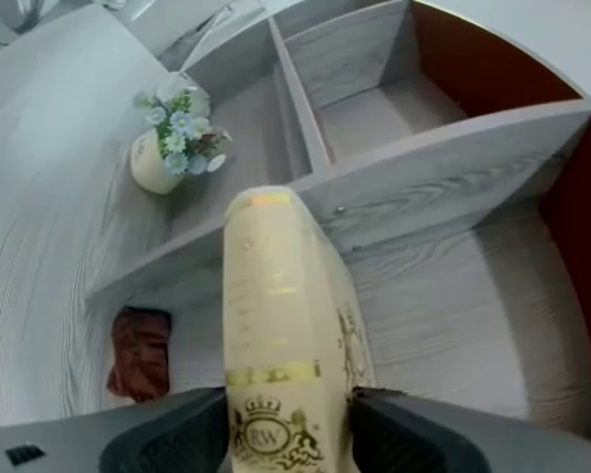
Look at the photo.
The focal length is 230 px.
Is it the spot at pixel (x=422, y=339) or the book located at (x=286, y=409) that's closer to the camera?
book located at (x=286, y=409)
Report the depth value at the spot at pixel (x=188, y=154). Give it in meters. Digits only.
0.358
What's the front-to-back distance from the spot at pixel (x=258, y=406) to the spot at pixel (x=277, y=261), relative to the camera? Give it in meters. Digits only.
0.035
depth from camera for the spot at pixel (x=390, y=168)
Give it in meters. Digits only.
0.137
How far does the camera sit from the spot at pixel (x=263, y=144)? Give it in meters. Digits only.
0.428
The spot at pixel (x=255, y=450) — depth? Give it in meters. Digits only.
0.063
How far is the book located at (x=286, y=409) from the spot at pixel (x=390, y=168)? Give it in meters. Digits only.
0.140
